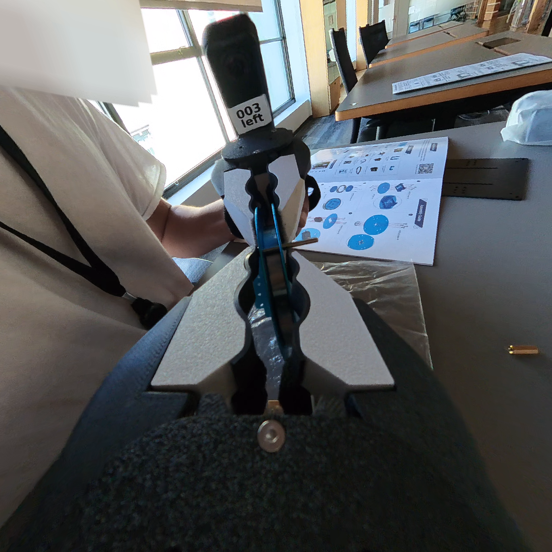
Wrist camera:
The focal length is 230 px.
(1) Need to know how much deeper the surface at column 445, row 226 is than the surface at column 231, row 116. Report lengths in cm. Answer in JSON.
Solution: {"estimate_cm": 6.9}
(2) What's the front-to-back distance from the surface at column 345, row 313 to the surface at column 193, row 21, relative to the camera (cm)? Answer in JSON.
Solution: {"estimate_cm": 204.7}
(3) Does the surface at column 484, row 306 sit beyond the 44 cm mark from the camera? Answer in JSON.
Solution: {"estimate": false}
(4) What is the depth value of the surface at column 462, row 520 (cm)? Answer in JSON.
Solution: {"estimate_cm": 3.9}
